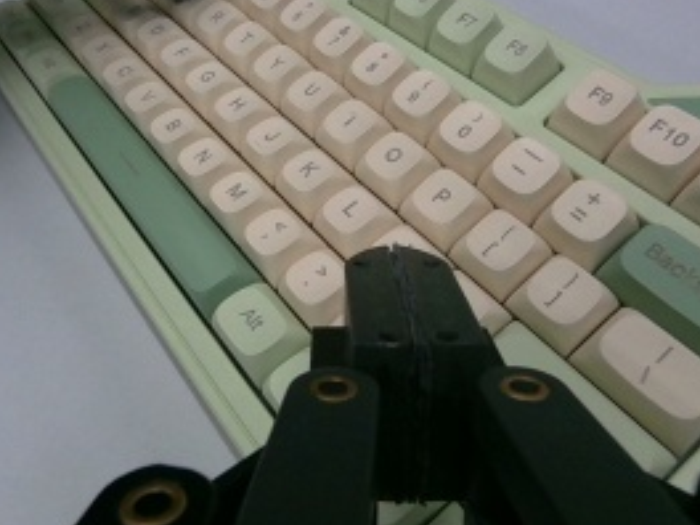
* **distance camera to the spot at (505,393):** 0.07 m
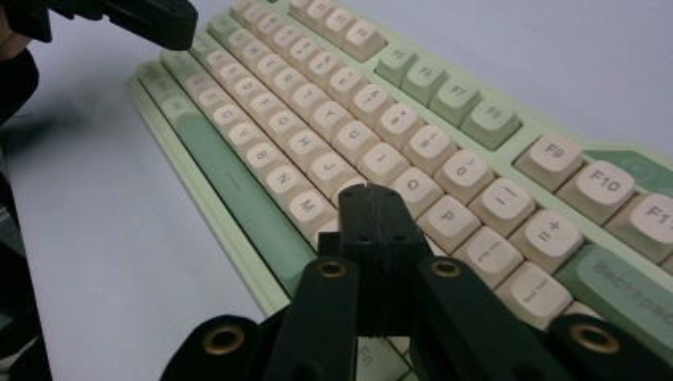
* **distance camera to the spot at (664,148):** 0.16 m
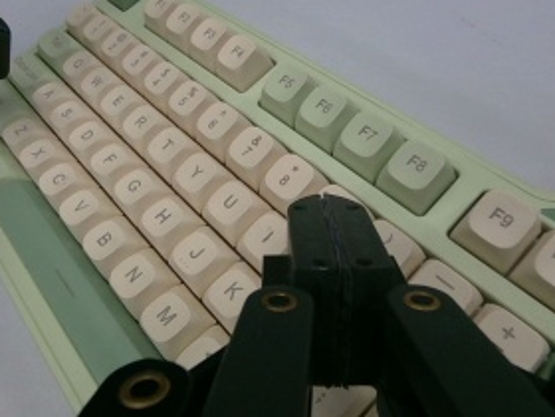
* **distance camera to the spot at (185,179):** 0.15 m
